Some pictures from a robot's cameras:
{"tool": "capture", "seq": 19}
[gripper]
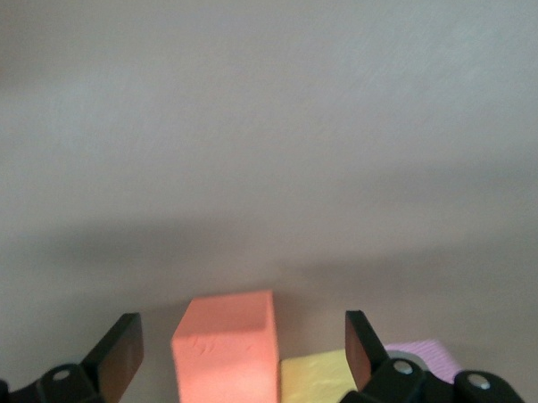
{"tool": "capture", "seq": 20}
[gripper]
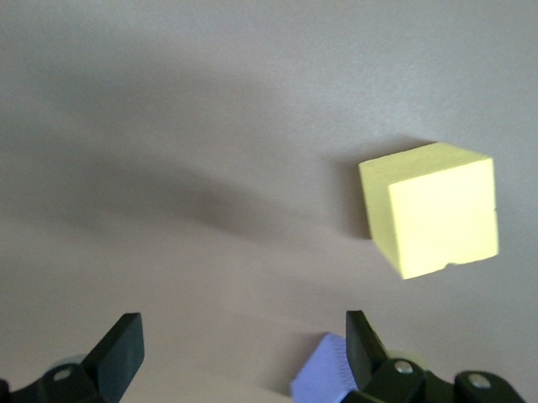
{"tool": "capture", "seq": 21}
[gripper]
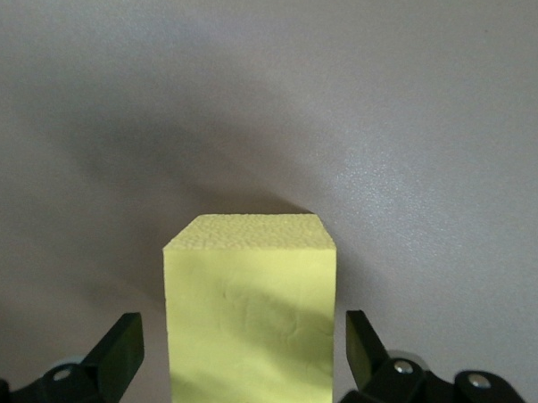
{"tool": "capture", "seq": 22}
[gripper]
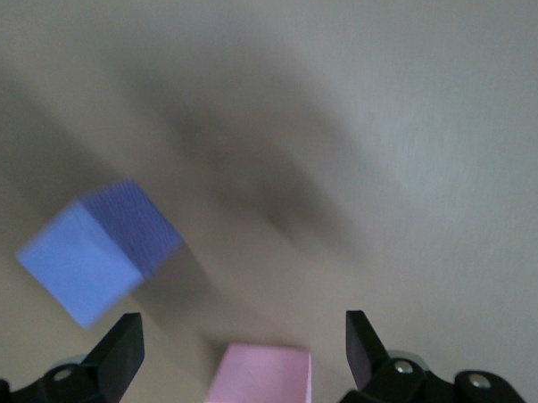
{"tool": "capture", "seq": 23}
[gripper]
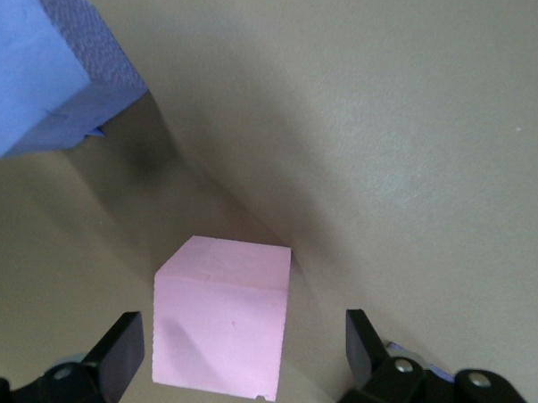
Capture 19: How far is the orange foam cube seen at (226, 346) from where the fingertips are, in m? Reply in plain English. Estimated at 0.061 m.
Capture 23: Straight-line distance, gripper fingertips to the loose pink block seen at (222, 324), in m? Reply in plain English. Approximately 0.012 m.
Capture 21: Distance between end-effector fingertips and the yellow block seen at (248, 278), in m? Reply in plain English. That's about 0.058 m.
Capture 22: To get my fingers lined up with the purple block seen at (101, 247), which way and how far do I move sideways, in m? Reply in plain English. Close to 0.085 m to the left.
